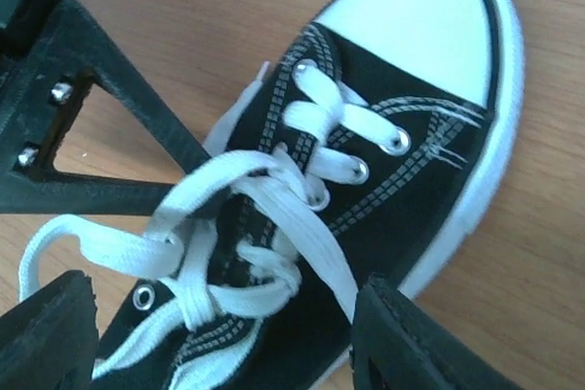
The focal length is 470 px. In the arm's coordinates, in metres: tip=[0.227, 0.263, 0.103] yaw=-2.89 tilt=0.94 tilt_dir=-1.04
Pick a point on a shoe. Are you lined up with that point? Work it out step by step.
Shoe: pixel (360, 157)
Going straight down, the gripper lands at: (279, 315)
Gap right in the picture ≈ 0.025 m
Gap up in the picture ≈ 0.051 m
Picture right, in the arm's axes = (cos(yaw), sin(yaw)) = (cos(-2.89), sin(-2.89)) = (-0.969, -0.249)
Picture up, in the arm's axes = (-sin(yaw), cos(yaw)) = (0.249, -0.969)
Move = gap right × picture right + gap up × picture up = 0.025 × (-0.969, -0.249) + 0.051 × (0.249, -0.969) = (-0.012, -0.056) m
Target = tip + move = (0.227, 0.263) + (-0.012, -0.056) = (0.215, 0.207) m
Distance to move = √((-0.012)² + (-0.056)²) = 0.057 m
Lined up (within 0.02 m)? 0.057 ≥ 0.02, so no
